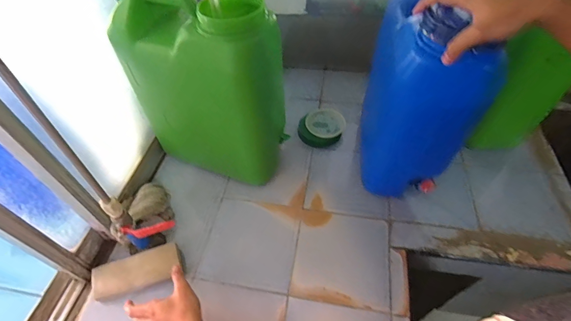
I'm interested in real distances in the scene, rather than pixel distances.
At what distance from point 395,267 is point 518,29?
1.562ft

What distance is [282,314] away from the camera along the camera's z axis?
0.60 metres

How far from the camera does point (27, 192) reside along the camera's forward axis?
0.54 metres

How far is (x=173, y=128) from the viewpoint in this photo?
2.370ft

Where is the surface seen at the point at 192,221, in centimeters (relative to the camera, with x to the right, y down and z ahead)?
(-21.5, 14.3, 73.1)

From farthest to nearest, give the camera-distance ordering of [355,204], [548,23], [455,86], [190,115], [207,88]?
1. [355,204]
2. [190,115]
3. [207,88]
4. [455,86]
5. [548,23]

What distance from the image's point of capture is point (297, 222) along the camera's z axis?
727 millimetres

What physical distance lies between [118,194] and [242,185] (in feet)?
0.93

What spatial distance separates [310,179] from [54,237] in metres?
0.55

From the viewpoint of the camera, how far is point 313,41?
1.04 meters

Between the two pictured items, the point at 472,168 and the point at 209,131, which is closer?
the point at 209,131

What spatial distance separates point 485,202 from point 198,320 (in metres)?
0.67

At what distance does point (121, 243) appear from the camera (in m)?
0.70

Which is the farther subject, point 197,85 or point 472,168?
point 472,168

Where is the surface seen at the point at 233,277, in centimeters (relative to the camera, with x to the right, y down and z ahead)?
(-10.7, 24.2, 64.8)

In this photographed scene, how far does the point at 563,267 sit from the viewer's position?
2.117 feet

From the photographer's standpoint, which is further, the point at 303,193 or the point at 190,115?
the point at 303,193

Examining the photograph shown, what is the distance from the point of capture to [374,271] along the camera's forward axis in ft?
2.15

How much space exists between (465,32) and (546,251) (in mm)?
547

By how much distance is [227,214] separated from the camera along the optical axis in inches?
29.19

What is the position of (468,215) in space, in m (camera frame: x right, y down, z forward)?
(0.428, 0.128, 0.735)

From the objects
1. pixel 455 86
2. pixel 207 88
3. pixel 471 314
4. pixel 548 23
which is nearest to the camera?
pixel 548 23

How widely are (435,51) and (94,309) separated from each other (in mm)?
771
